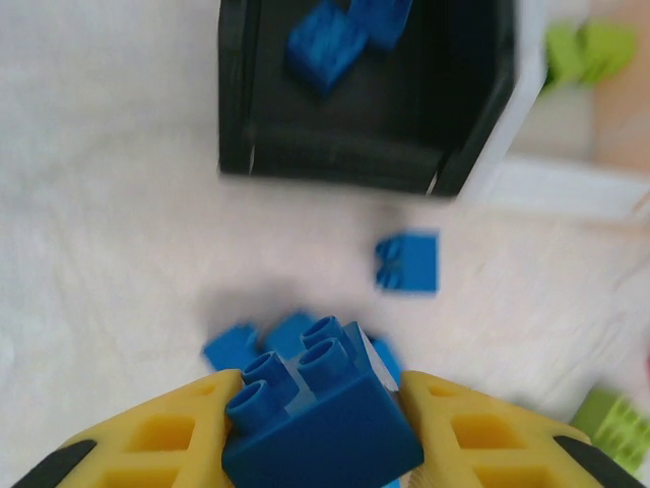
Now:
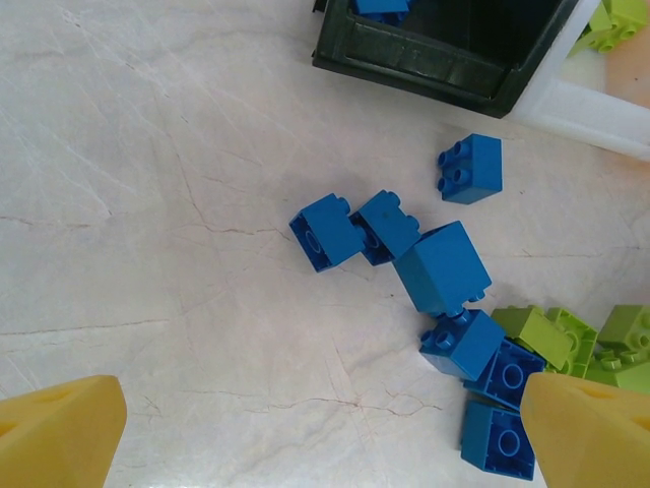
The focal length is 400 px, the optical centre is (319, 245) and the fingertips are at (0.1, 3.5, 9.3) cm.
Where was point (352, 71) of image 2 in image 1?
[264, 176]
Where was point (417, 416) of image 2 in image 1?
out of view
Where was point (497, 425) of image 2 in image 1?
out of view
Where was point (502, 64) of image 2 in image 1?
[438, 153]
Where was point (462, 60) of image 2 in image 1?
[391, 154]
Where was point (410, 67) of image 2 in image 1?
[332, 164]
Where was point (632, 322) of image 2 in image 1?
[606, 414]
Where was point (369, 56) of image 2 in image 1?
[281, 159]
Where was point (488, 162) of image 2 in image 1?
[420, 264]
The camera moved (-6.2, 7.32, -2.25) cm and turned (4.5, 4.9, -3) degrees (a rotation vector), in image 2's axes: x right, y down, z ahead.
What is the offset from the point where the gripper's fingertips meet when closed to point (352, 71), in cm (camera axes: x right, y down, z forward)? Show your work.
Same point in image 1: (264, 176)
Lens distortion: small
Without the rotation = (264, 176) rotated by (-4.5, -4.9, 3) degrees = (232, 204)
Shift in y = 204 - 71 = 133 px
Pixels from centre = 204 - 245 = -41 px
Depth = (focal length * move down - pixels from centre * move ahead) / shift = (400 * 7.32 - (-41) * (-2.25)) / 133 = (2928 - 92.25) / 133 = 2835.75 / 133 = 21.3 cm
Right of the camera = (x - centre x) * depth / focal length = (352 - 319) * 21.3 / 400 = 1.8 cm
Down from the camera = (y - centre y) * depth / focal length = (71 - 245) * 21.3 / 400 = -9.3 cm
From the fingertips = (right, down, depth) - fingertips = (1.8, -9.3, 21.3) - (0.1, 3.5, 9.3) = (1.7, -12.8, 12.0) cm
Between the fingers? no
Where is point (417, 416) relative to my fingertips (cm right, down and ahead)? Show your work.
Same point in image 1: out of view, so can't triangulate
Estimated depth ~ 22.0 cm
Right of the camera = (x - centre x) * depth / focal length = (417 - 319) * 22.0 / 400 = 5.4 cm
Down from the camera = (y - centre y) * depth / focal length = (416 - 245) * 22.0 / 400 = 9.4 cm
From the fingertips = (right, down, depth) - fingertips = (5.4, 9.4, 22.0) - (0.1, 3.5, 9.3) = (5.3, 5.9, 12.7) cm
Between the fingers? no
